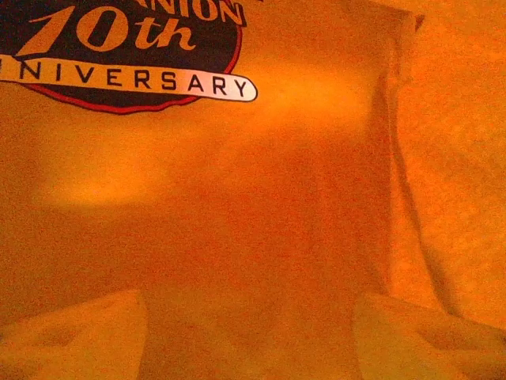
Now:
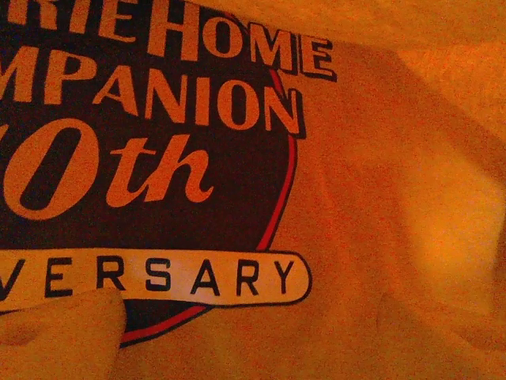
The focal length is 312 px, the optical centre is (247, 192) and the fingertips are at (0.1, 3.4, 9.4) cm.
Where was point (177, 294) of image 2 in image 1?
[180, 90]
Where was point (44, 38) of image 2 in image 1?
out of view
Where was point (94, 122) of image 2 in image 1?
[123, 8]
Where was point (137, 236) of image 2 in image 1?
[155, 61]
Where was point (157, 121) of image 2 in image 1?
[159, 11]
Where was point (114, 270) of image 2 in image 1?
[143, 77]
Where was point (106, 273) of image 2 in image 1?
[139, 79]
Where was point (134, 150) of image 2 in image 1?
[148, 23]
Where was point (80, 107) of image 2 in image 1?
[113, 1]
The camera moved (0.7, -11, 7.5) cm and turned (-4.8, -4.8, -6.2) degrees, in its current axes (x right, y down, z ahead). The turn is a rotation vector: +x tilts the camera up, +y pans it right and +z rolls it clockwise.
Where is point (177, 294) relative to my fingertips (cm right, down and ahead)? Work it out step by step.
In image 1: (180, 90)
Lens distortion: small
Corrected for the turn = (180, 90) rotated by (4.8, 4.8, 6.2) degrees = (218, 56)
Parallax in y = 56 - 294 = -238 px
Pixels from centre = 56 - 192 = -136 px
Depth = (focal length · move down - pixels from centre · move ahead) / parallax = (312 · (-11) - (-136) · 7.5) / (-238) = (-3432 - (-1020)) / (-238) = -2412 / (-238) = 10.1 cm
Right of the camera = (x - centre x) · depth / focal length = (177 - 247) · 10.1 / 312 = -2.3 cm
Down from the camera = (y - centre y) · depth / focal length = (294 - 192) · 10.1 / 312 = 3.3 cm
Offset = (right, down, depth) - fingertips = (-2.3, 3.3, 10.1) - (0.1, 3.4, 9.4) = (-2.4, -0.1, 0.7) cm
Is that point where the fingertips would close? maybe
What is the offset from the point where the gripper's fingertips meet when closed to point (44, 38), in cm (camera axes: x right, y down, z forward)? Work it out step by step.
In image 1: out of view, so can't triangulate
Depth by eye ≈ 11.3 cm
Right of the camera ≈ -7.5 cm
Down from the camera ≈ -5.7 cm
Offset = (right, down, depth) - fingertips = (-7.5, -5.7, 11.3) - (0.1, 3.4, 9.4) = (-7.6, -9.1, 1.9) cm
Is that point where the fingertips would close? no
